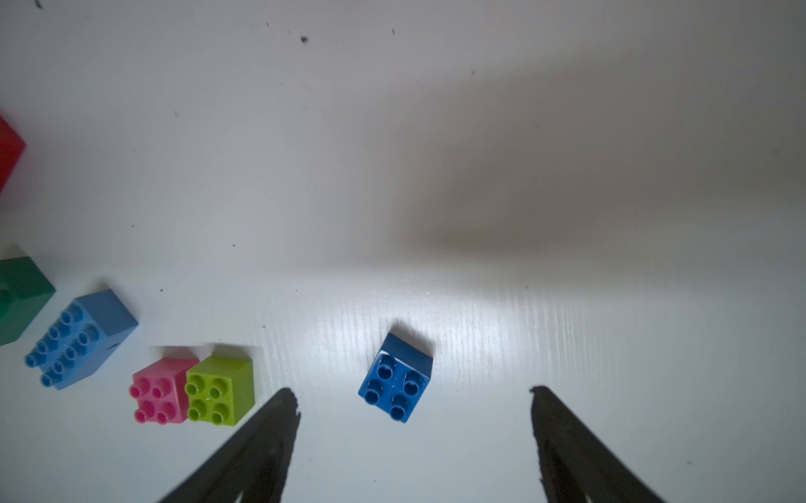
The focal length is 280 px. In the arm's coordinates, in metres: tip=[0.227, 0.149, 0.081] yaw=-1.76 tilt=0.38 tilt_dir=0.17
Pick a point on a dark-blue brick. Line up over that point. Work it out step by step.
Dark-blue brick: at (395, 376)
Going straight down, the gripper lands at: (426, 321)
Error right in the picture ≈ -0.016 m
Error up in the picture ≈ -0.023 m
Picture right, in the arm's axes = (cos(yaw), sin(yaw)) = (cos(-1.76), sin(-1.76)) = (-0.188, -0.982)
Picture up, in the arm's axes = (-sin(yaw), cos(yaw)) = (0.982, -0.188)
Move = error right × picture right + error up × picture up = -0.016 × (-0.188, -0.982) + (-0.023) × (0.982, -0.188) = (-0.020, 0.020) m
Goal = tip + move = (0.227, 0.149) + (-0.020, 0.020) = (0.207, 0.169) m
Length of the move = √((-0.020)² + 0.020²) = 0.028 m
Lined up before moving (within 0.02 m)? 0.028 ≥ 0.02, so no
